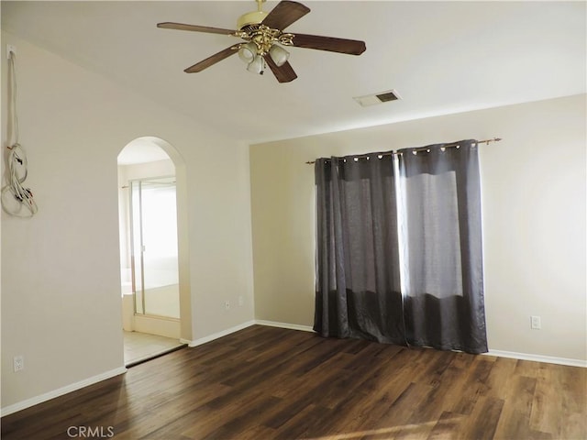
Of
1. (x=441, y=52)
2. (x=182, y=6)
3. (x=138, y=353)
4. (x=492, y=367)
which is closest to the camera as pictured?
(x=182, y=6)

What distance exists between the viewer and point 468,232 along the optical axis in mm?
3832

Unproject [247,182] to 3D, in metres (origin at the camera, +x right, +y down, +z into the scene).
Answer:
(-0.64, -0.51, 5.40)

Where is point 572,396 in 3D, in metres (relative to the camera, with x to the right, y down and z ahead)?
(2.08, 1.31, 2.91)

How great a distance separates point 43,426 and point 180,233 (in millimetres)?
2265

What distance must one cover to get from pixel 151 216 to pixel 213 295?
152cm

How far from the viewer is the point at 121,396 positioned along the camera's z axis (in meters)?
3.11

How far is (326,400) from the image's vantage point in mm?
2984

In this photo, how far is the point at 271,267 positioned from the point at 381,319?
5.32 ft

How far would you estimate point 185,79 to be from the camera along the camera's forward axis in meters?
3.50

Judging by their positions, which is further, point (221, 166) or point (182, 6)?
point (221, 166)

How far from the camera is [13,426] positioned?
265 cm

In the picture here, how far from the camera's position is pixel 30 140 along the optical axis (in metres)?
3.02

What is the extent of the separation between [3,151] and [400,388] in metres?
3.51

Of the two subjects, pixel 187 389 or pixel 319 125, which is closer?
pixel 187 389

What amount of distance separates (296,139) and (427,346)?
2.90 metres

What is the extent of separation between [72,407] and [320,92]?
3271 millimetres

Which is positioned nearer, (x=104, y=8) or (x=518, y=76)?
(x=104, y=8)

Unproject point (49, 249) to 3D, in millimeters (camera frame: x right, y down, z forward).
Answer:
(-1942, 238, 3123)

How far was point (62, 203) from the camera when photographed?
3.22 meters

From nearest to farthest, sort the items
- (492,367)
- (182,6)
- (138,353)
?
(182,6) → (492,367) → (138,353)

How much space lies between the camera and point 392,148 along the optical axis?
14.5 feet

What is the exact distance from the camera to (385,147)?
444 cm
